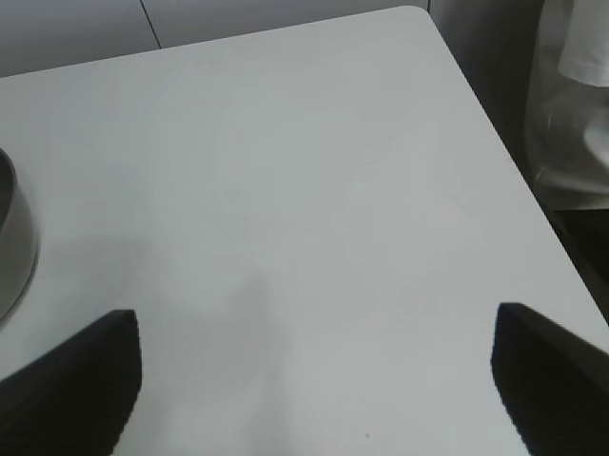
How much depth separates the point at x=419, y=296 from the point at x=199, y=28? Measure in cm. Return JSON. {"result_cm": 29.2}
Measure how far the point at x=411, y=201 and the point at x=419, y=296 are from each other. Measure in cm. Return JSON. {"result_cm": 9.9}
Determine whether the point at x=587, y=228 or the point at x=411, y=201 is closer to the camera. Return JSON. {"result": "point at x=411, y=201"}
